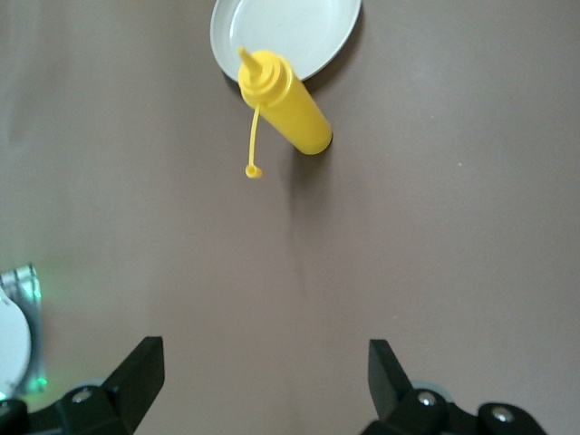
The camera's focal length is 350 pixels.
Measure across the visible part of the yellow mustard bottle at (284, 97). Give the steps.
True span ≈ 4.7 cm
Edges: (257, 115), (303, 85)
Apparent span = √((303 - 257)² + (115 - 85)²) = 55 px
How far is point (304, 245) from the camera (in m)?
0.400
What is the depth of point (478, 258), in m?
0.335
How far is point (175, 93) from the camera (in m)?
0.497
